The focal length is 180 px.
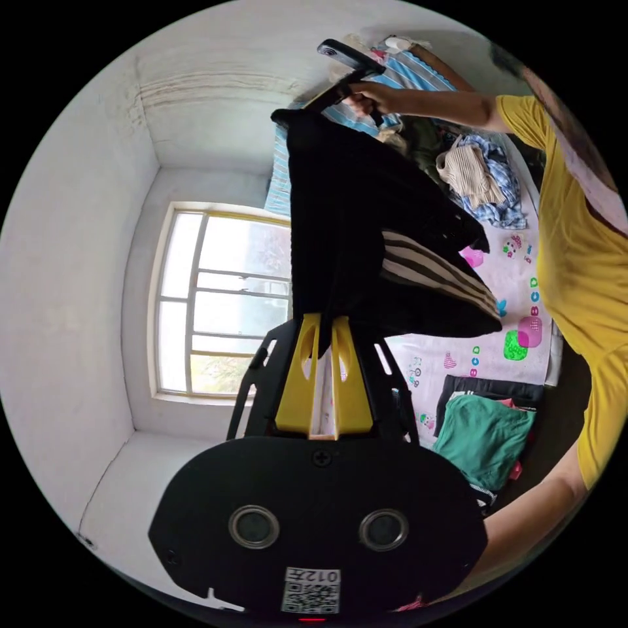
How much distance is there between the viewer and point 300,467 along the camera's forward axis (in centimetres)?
4.4

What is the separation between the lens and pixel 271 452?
0.05 meters

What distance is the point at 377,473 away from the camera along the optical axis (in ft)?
0.14

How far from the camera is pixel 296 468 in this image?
44 millimetres

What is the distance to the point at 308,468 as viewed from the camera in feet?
0.14
